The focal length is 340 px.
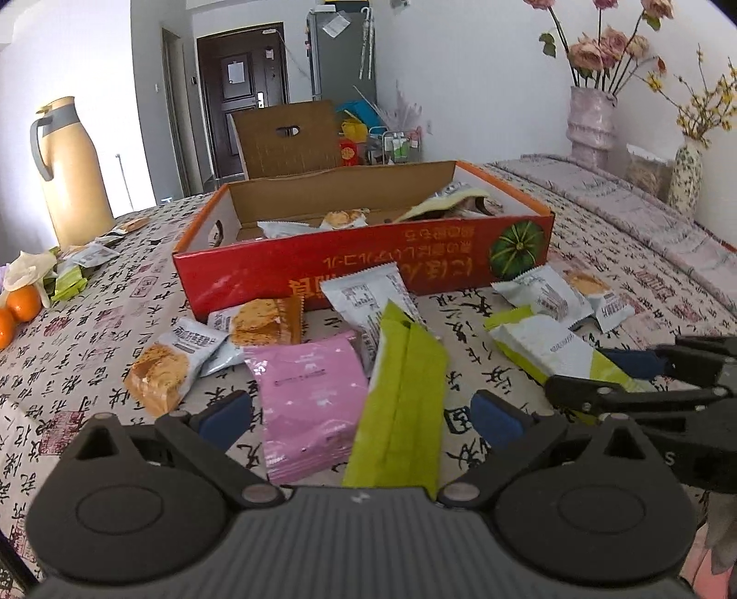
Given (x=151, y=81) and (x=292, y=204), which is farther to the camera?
(x=151, y=81)

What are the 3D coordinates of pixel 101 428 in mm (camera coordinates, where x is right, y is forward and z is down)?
(-71, 70, 33)

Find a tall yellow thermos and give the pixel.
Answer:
(69,175)

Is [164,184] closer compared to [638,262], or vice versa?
[638,262]

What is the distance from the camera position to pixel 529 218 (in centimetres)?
26.3

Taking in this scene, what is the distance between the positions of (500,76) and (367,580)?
149.6 centimetres

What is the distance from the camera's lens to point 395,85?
219.0 cm

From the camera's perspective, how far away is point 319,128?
1161 mm

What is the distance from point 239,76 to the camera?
3.605 meters

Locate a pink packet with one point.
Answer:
(308, 396)

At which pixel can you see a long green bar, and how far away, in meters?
[400,405], 0.157 meters

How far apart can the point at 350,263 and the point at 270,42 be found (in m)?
4.843

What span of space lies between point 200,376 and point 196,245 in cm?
12.3

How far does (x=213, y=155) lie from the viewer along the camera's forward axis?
399.2cm

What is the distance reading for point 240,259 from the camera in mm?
244

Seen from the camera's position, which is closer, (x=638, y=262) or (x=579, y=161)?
(x=638, y=262)

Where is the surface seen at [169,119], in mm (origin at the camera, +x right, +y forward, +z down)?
(-1900, 2624, -1860)

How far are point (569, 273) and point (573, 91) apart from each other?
24.69 inches

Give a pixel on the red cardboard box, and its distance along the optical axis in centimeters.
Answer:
(369,257), 26.3 centimeters

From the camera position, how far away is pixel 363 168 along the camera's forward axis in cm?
43.5

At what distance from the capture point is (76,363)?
0.771 feet
